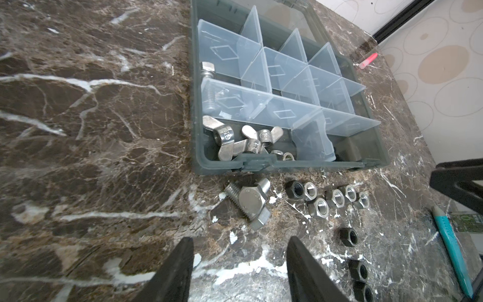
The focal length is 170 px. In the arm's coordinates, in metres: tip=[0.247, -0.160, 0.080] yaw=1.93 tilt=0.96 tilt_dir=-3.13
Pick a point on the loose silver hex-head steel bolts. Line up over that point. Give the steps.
Loose silver hex-head steel bolts: at (252, 198)
Where the gripper would land: (202, 241)
Error right in the picture ≈ 0.034 m
Error up in the picture ≈ 0.033 m
Picture right, in the arm's axes = (cos(yaw), sin(yaw)) = (cos(1.93), sin(1.93)) = (-0.352, 0.936)
Picture up, in the arm's axes = (-sin(yaw), cos(yaw)) = (-0.936, -0.352)
Move = error right · picture right + error up · picture up = 0.034 · (-0.352, 0.936) + 0.033 · (-0.936, -0.352) = (-0.043, 0.020) m
New position = tip + move = (0.247, -0.160) + (-0.043, 0.020) = (0.204, -0.140) m
Distance to move = √((-0.043)² + 0.020²) = 0.047 m
Lined up already (within 0.02 m)? 0.047 ≥ 0.02, so no
